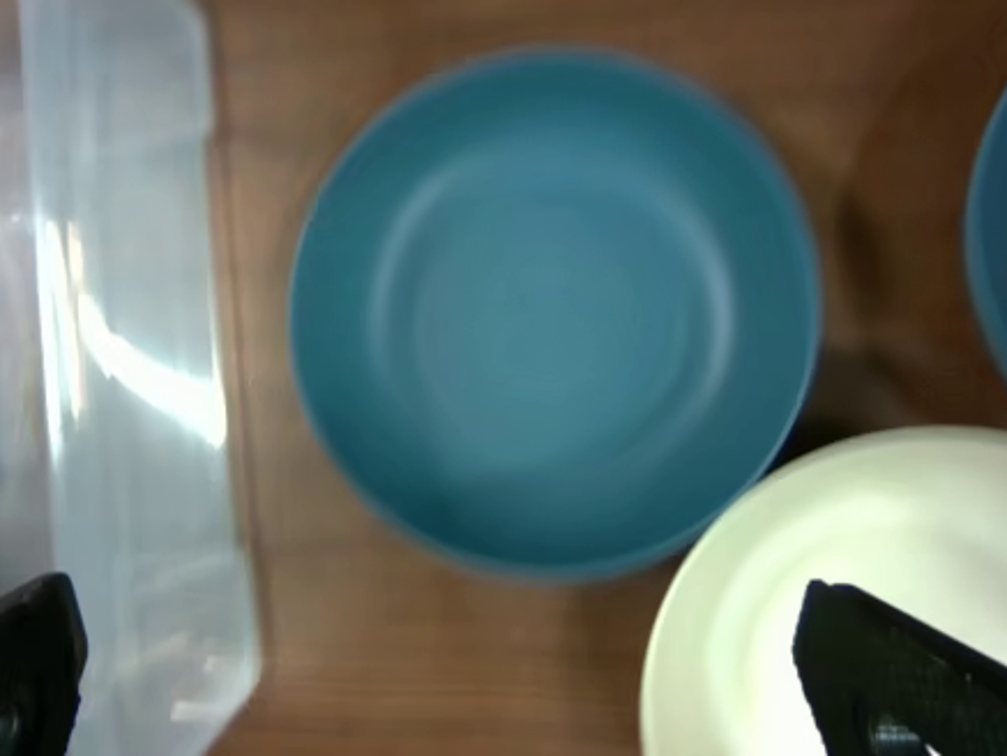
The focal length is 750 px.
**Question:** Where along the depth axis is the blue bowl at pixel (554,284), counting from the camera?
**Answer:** 331 mm

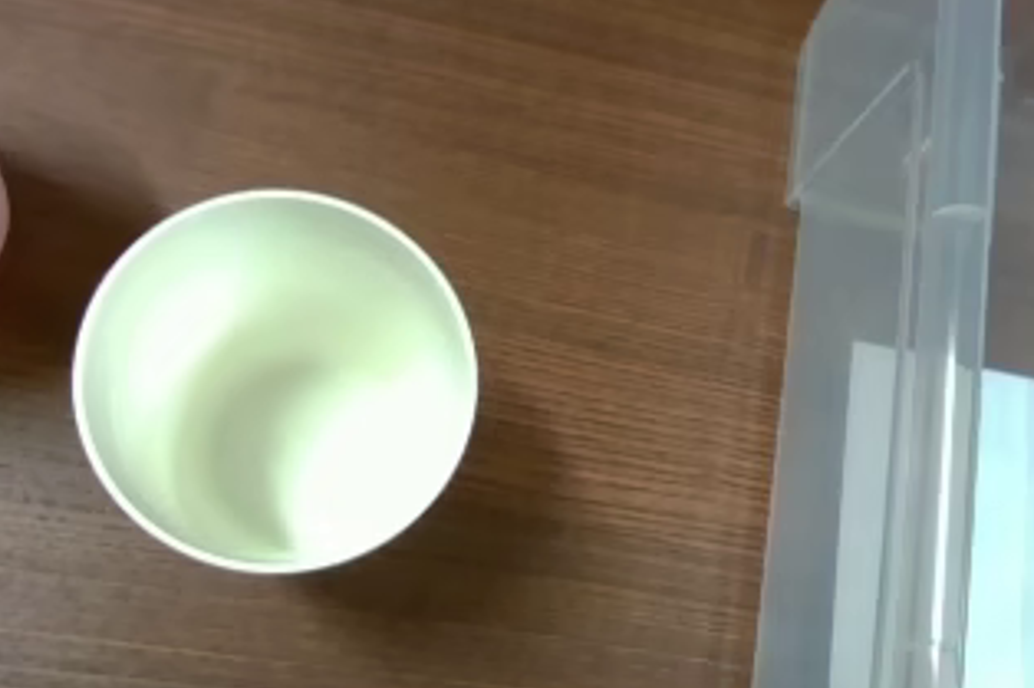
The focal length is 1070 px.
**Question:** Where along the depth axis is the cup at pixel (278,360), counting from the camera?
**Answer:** 287 mm

